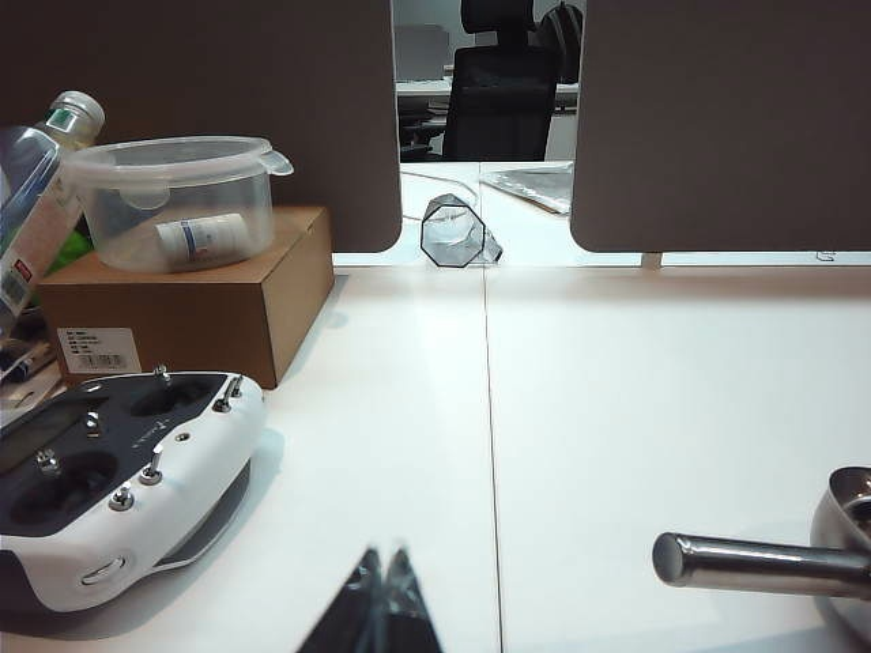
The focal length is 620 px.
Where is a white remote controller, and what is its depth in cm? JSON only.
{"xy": [116, 470], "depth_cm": 32.0}
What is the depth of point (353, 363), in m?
0.538
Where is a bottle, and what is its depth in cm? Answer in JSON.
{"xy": [34, 178], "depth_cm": 44.9}
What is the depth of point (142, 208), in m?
0.469
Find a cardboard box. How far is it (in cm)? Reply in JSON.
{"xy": [192, 291], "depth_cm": 46.8}
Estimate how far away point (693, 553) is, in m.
0.223
